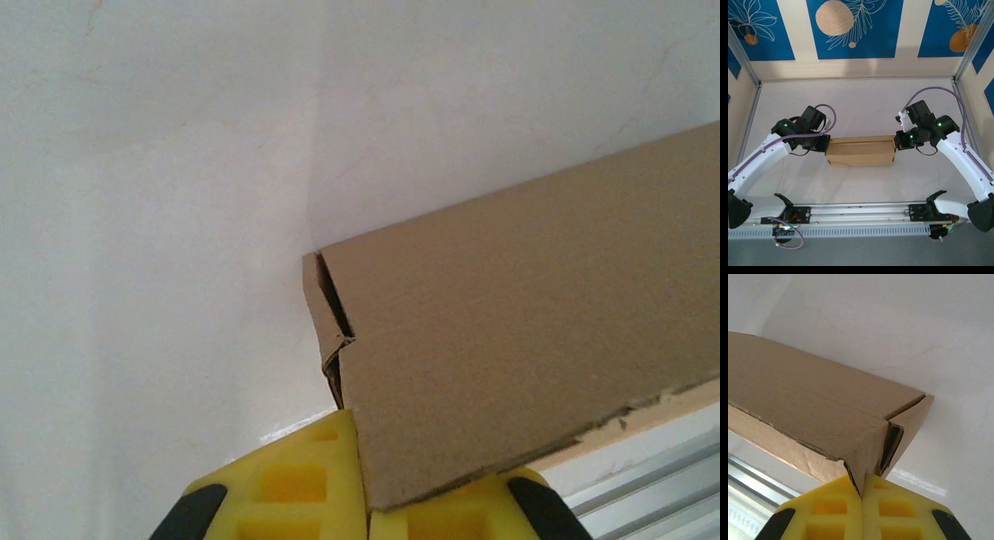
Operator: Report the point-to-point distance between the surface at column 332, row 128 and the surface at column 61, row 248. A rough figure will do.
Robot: 162 millimetres
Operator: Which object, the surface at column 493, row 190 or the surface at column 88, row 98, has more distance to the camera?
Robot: the surface at column 493, row 190
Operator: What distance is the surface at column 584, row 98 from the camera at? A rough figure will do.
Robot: 279 millimetres
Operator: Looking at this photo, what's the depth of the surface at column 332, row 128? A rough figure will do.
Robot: 255 millimetres
